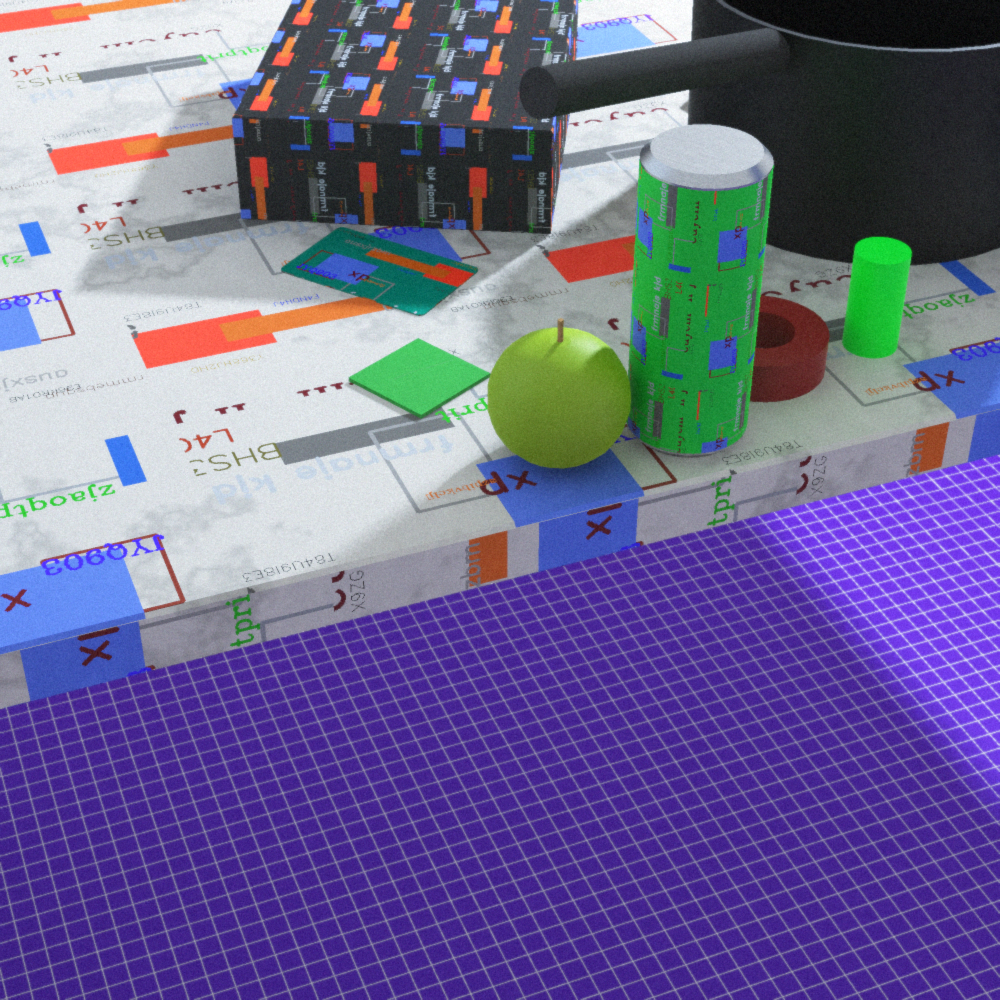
Looking at the picture, what's the actual width of the cylinder at 876,297? Give it in cm.

2.5 cm

What's the real length of the cylinder at 876,297, longest dimension? Give it in cm.

5.6 cm

